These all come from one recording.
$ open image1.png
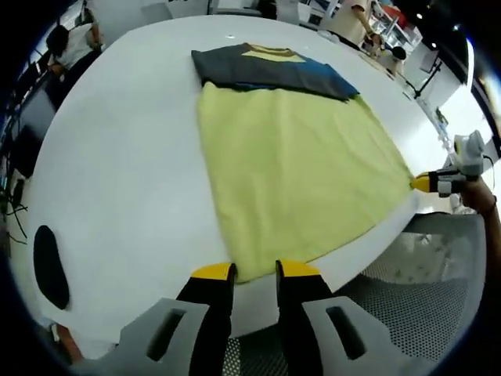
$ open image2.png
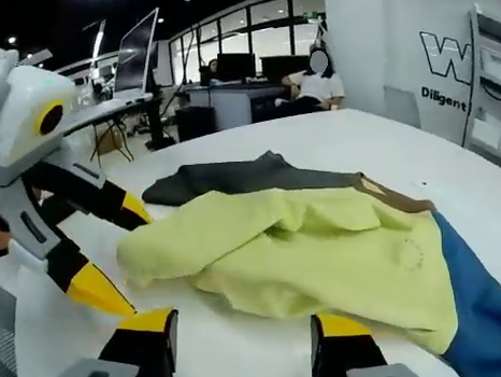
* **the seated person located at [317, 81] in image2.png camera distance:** 1920 mm
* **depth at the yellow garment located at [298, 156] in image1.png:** 173 mm
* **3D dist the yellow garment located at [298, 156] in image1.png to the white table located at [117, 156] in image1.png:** 201 mm
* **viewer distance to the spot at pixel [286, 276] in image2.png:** 134 mm
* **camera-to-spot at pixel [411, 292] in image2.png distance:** 141 mm
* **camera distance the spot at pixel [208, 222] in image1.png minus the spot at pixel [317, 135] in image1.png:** -62 mm
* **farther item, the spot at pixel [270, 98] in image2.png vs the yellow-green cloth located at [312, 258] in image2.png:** The spot at pixel [270, 98] in image2.png
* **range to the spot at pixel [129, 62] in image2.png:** 531 mm
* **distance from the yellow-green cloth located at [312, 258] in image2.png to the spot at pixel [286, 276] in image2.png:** 61 mm
